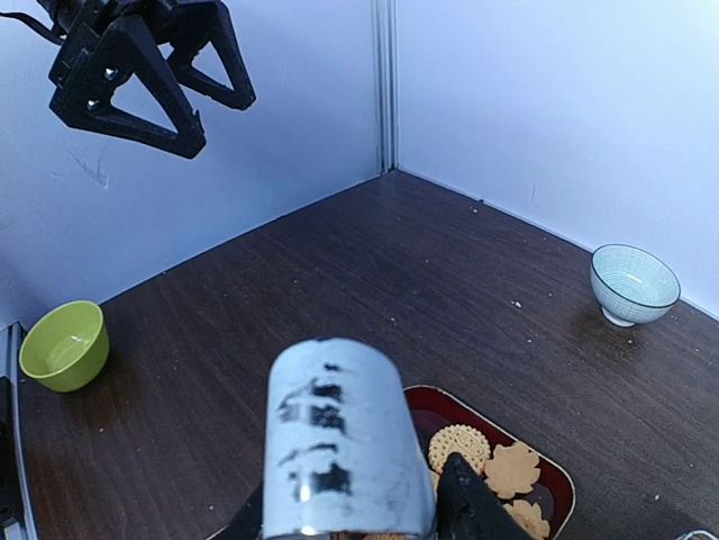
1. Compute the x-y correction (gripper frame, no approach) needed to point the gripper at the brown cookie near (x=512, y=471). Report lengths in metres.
It's 0.104 metres right and 0.140 metres down in the gripper's frame.
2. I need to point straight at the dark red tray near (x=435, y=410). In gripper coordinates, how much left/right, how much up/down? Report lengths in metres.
It's 0.055 metres right and 0.138 metres down.
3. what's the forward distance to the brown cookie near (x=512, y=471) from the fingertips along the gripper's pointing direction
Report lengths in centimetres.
Roughly 9.2 centimetres.
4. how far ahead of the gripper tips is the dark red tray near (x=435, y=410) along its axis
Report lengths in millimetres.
Around 161 millimetres to go.
